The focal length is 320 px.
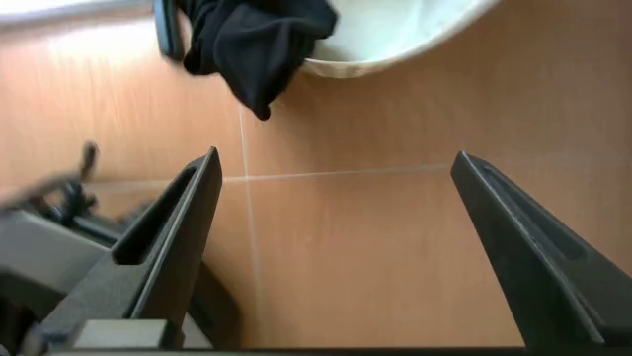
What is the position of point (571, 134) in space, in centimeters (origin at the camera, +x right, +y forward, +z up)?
(52.5, 64.1, 9.1)

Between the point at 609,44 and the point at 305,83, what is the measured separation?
593mm

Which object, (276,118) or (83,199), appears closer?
(83,199)

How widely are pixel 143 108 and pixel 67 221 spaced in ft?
0.977

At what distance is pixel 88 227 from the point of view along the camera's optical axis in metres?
0.517

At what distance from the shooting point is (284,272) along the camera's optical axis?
737 mm

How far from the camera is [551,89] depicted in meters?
0.630

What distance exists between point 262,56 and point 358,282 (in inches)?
21.95

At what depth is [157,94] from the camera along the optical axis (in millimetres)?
697

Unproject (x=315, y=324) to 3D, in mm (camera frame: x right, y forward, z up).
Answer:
(8, 751, -338)

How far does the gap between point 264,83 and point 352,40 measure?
35.7 centimetres

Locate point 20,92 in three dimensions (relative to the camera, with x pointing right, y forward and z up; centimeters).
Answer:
(-66.3, 72.4, 19.9)

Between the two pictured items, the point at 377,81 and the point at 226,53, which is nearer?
the point at 226,53

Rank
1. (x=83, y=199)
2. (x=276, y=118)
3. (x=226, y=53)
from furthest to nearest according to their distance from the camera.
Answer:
(x=276, y=118), (x=83, y=199), (x=226, y=53)

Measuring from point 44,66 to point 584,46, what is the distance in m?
1.126

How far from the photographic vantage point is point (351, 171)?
2.254ft

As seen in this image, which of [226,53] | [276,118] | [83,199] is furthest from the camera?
[276,118]

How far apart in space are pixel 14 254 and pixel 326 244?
1.727ft

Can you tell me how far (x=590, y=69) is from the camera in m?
0.618

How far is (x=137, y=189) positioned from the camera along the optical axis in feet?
2.426

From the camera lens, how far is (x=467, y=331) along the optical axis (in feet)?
2.368

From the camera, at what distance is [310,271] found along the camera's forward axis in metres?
0.731
